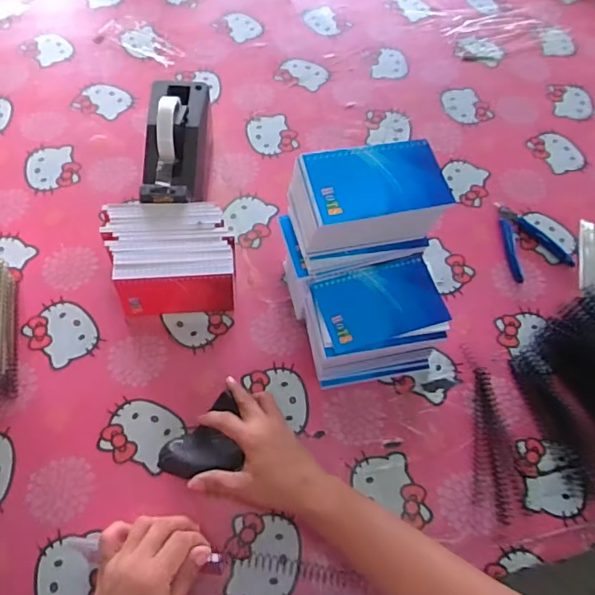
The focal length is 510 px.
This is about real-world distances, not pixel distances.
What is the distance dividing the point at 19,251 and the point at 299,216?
371 millimetres

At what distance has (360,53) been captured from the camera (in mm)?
862

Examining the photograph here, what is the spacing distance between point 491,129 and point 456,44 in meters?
0.207

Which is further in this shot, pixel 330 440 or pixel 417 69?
pixel 417 69

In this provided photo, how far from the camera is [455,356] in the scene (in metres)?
0.633

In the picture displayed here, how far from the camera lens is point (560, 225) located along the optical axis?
0.727m

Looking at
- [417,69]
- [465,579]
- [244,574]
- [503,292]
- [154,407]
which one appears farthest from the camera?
[417,69]

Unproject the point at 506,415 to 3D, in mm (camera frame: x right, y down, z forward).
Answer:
(234, 131, 601)

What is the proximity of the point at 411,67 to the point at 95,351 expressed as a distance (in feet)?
2.216

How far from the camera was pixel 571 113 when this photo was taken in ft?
2.753

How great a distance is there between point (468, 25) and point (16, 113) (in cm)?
78.4

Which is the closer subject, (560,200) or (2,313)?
(2,313)

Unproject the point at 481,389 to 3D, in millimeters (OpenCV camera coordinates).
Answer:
(211, 105, 612)

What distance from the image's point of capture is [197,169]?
0.632m

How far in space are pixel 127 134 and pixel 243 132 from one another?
0.561 ft

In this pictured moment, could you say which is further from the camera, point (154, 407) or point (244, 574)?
point (154, 407)

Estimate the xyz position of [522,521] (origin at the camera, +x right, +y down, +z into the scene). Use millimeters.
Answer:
(229, 228, 554)

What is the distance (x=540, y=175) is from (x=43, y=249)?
70.4 centimetres

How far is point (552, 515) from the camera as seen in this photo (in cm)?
56.4

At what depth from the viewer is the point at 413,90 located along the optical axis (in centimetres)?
83.6

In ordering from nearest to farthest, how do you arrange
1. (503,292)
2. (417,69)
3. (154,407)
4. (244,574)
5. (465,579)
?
(465,579), (244,574), (154,407), (503,292), (417,69)

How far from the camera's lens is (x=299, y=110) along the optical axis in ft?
2.581

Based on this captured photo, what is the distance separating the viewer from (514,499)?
564 millimetres
